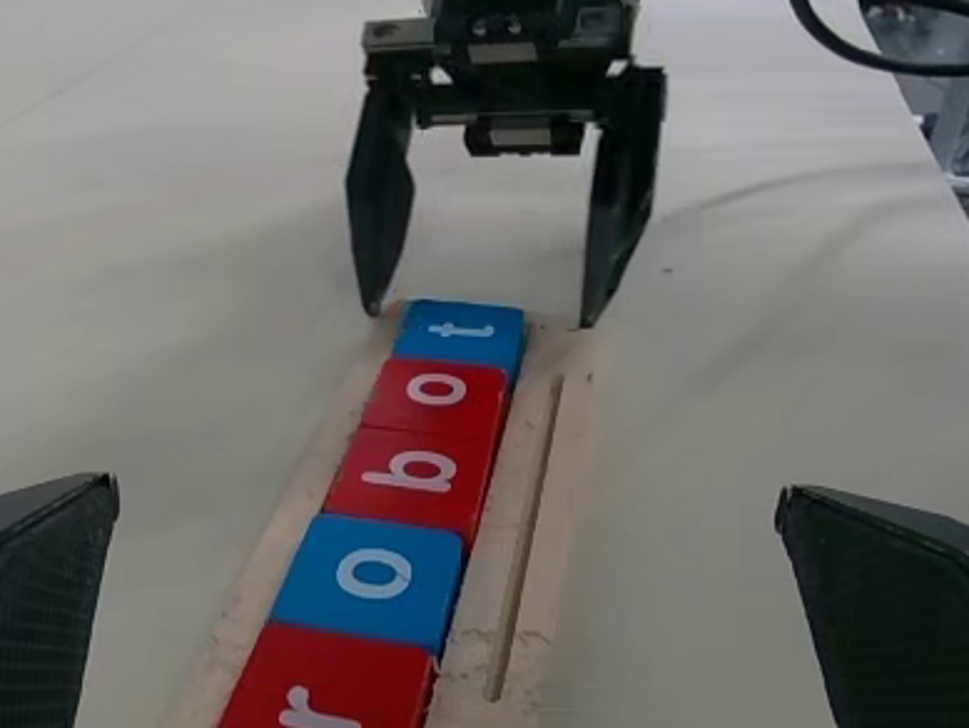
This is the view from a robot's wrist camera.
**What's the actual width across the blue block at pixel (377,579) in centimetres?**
2.9cm

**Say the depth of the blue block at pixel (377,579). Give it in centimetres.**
17.3cm

